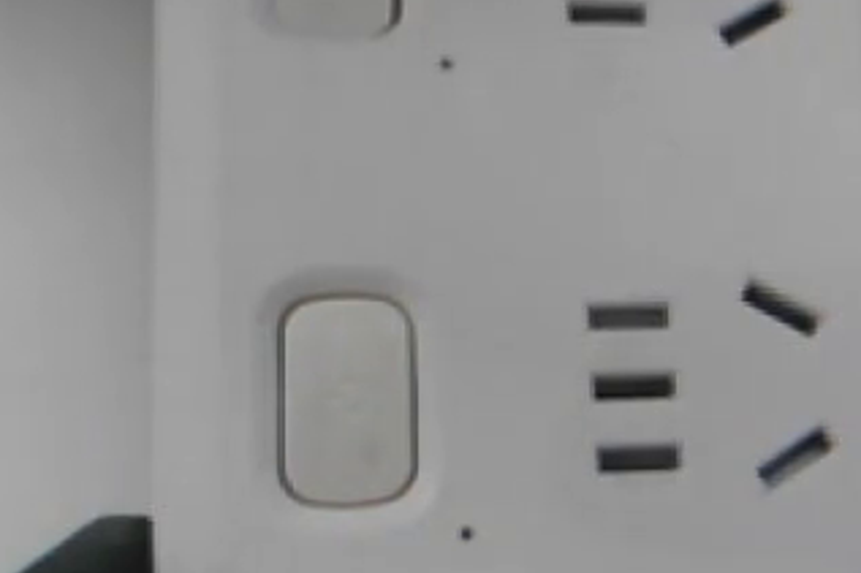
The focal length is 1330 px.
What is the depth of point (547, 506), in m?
0.110
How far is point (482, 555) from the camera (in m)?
0.108
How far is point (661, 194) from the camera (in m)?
0.119
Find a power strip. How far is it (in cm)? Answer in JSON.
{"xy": [555, 465], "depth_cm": 11.1}
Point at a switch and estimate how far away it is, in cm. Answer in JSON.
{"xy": [346, 346], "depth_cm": 11.2}
